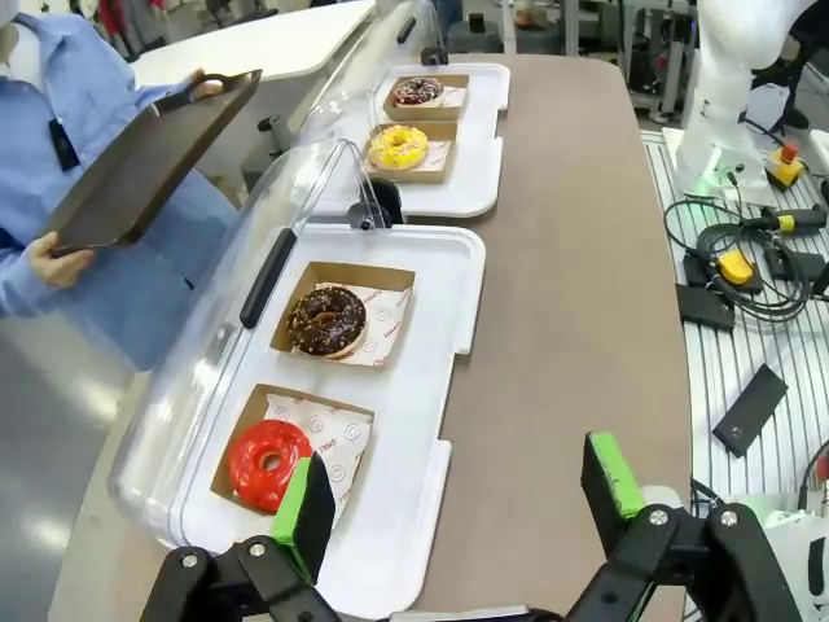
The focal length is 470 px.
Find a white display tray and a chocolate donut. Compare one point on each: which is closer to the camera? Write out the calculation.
White display tray: pixel (372, 573), depth: about 38.7 cm
Chocolate donut: pixel (327, 323), depth: about 52.9 cm
Comparison: 38.7 < 52.9
Answer: white display tray
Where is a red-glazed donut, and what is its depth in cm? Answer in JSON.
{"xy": [261, 486], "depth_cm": 41.7}
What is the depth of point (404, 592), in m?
0.359
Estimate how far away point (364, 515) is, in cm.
42.0
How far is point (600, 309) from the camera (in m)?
0.522
